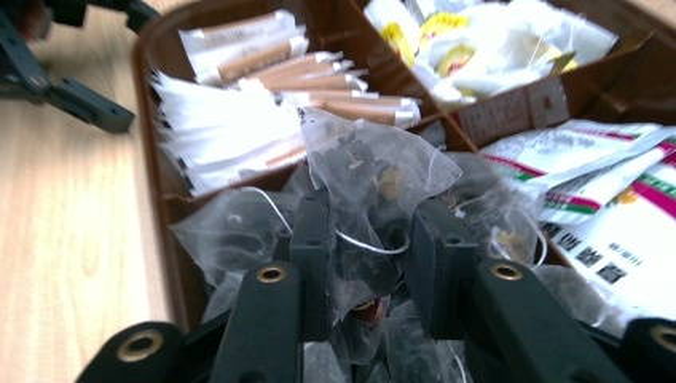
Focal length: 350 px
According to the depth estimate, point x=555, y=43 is 8.0 inches from the camera.
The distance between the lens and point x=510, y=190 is 5.1 inches.
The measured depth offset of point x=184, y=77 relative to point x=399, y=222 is 4.3 inches.
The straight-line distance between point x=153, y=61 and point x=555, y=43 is 8.9 inches.
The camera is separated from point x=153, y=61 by 7.1 inches.
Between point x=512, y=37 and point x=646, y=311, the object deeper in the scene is point x=512, y=37.
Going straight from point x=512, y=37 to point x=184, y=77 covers 7.3 inches.
